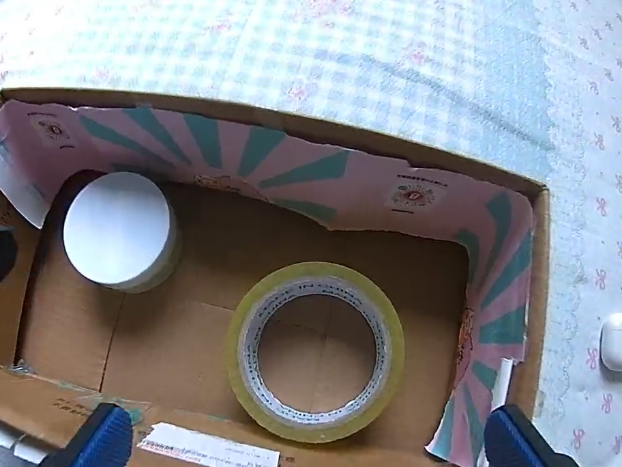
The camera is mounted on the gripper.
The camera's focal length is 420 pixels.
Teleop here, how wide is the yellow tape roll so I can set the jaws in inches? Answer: 3.7 in
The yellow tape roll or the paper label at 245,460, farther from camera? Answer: the yellow tape roll
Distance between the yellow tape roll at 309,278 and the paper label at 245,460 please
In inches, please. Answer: 3.9 in
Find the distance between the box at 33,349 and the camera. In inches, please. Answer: 9.9 in
